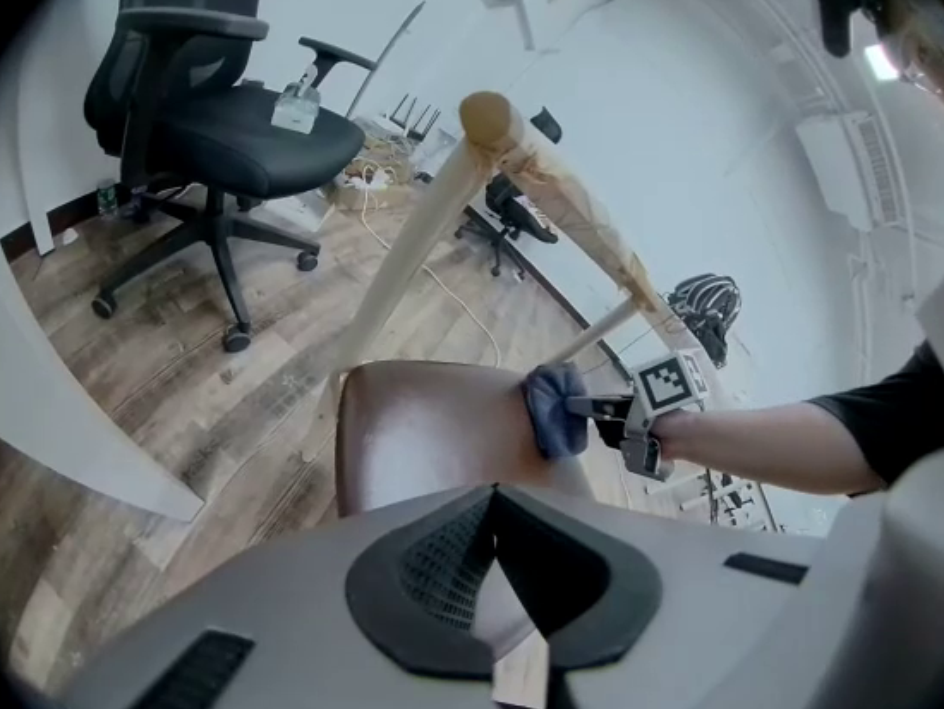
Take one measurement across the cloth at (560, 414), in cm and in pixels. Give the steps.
Real size ≈ 15.4 cm
Opposite edges: (548, 366), (571, 455)
Size in pixels = √((571 - 548)² + (455 - 366)²) = 92 px
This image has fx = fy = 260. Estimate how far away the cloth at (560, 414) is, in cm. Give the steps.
Distance = focal length · real size / size in pixels = 260 · 15.4 / 92 = 43.5 cm
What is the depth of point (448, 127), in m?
1.571
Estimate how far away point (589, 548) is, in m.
0.060
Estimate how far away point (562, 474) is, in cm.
39.7
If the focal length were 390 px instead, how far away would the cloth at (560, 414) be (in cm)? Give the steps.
Distance = focal length · real size / size in pixels = 390 · 15.4 / 92 = 65.3 cm
